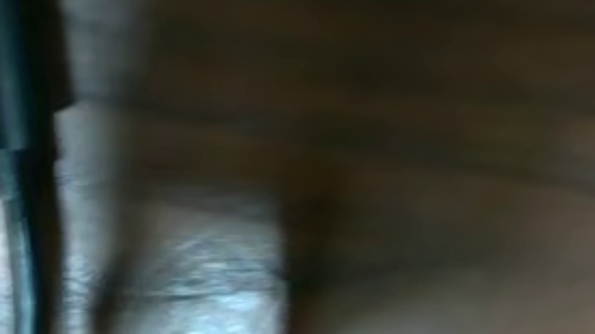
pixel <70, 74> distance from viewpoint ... 8.7 centimetres
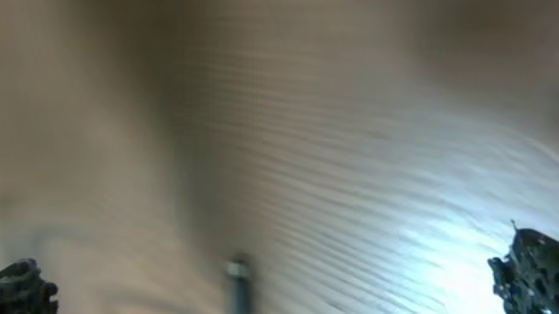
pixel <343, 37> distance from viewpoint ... 16.8 centimetres
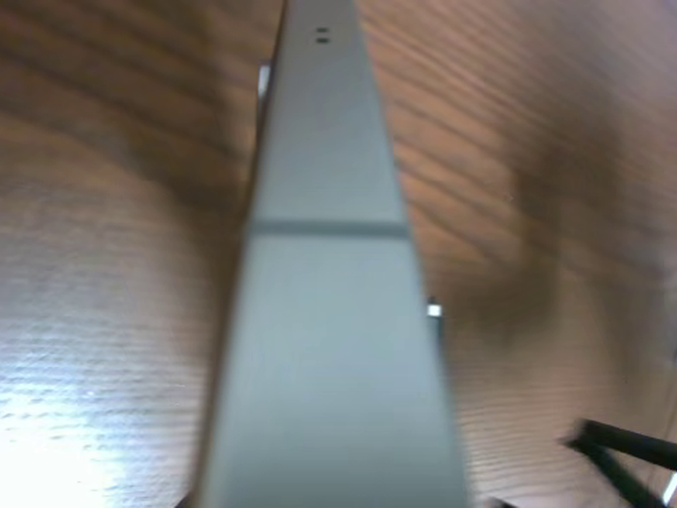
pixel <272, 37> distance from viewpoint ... 17.2 centimetres
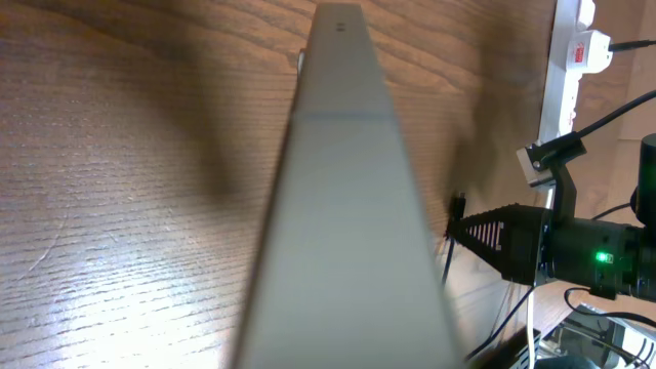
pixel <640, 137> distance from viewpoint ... 73.7 centimetres
